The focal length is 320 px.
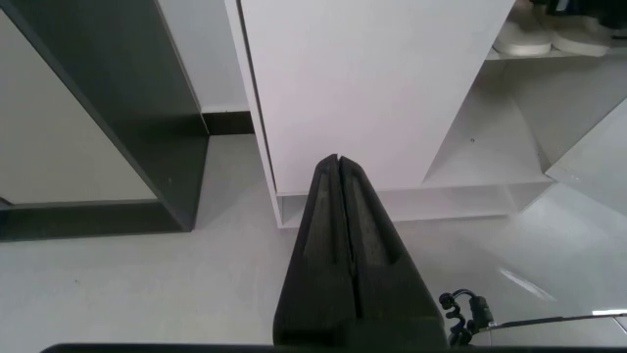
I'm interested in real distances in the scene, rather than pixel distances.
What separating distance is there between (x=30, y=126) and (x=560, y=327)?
791 mm

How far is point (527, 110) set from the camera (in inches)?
21.39

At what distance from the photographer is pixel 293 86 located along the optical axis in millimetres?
330

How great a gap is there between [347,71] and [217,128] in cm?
47.7

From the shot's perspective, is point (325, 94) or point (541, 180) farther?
point (541, 180)

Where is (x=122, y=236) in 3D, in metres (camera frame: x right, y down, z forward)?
(-0.352, 0.107, 0.602)

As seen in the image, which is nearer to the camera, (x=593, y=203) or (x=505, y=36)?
(x=505, y=36)

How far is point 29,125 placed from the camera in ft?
1.163

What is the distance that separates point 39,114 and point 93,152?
0.226 ft

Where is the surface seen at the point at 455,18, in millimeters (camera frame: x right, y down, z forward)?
(125, -140, 276)

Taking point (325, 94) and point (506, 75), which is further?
point (506, 75)

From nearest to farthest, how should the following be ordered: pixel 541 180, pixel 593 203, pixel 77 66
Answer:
pixel 77 66
pixel 541 180
pixel 593 203

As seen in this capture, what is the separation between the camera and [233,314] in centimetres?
53.3

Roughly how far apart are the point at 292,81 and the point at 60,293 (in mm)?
556

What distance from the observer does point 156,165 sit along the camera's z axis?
18.76 inches

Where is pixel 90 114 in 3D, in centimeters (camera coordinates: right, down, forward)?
(-23.7, -7.1, 34.5)

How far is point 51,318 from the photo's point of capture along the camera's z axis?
0.531 m

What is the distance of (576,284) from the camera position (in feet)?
1.813

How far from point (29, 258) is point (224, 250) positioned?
0.353 metres

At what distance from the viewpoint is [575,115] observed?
1.448 ft

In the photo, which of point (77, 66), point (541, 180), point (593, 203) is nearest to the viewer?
point (77, 66)

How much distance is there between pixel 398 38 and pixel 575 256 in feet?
1.854

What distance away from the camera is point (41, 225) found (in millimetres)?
592
